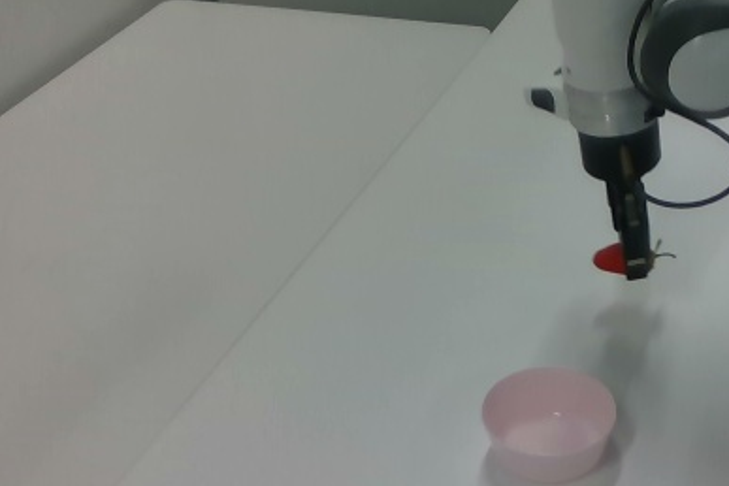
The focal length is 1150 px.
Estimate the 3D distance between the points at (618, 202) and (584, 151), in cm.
5.7
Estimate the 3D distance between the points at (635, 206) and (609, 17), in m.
0.20
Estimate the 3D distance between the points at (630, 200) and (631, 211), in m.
0.01
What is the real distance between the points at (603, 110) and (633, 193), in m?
0.10
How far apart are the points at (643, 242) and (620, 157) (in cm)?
8.5
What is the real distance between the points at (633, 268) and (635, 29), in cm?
25.8
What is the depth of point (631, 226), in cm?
104.6
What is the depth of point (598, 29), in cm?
94.3
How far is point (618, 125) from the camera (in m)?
1.00
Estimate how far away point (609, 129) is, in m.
1.01
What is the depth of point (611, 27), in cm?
94.2
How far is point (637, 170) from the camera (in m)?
1.04
